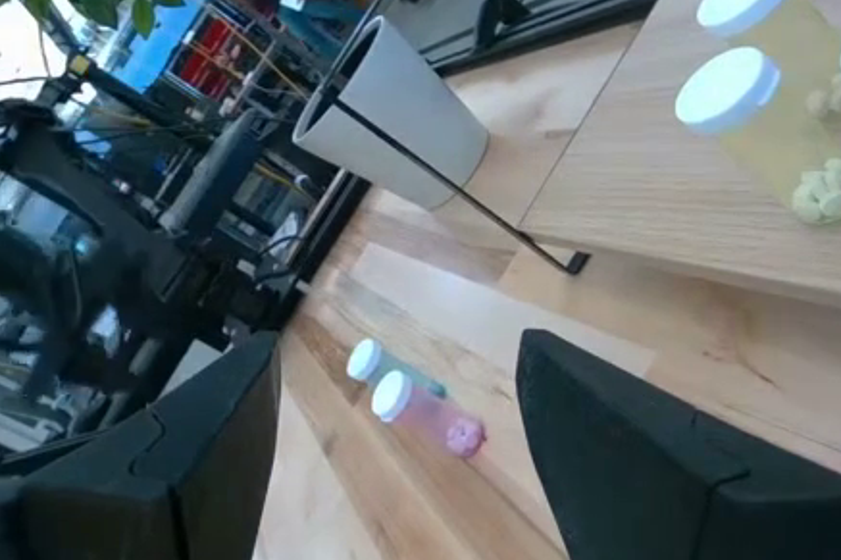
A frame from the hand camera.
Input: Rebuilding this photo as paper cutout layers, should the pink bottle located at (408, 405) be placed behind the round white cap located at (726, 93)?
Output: Yes
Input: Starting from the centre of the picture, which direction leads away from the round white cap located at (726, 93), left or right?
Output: Left
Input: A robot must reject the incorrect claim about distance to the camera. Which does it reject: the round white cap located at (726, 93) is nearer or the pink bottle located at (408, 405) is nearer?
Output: The pink bottle is nearer
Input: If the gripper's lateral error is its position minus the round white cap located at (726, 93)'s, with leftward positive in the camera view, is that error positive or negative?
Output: Positive
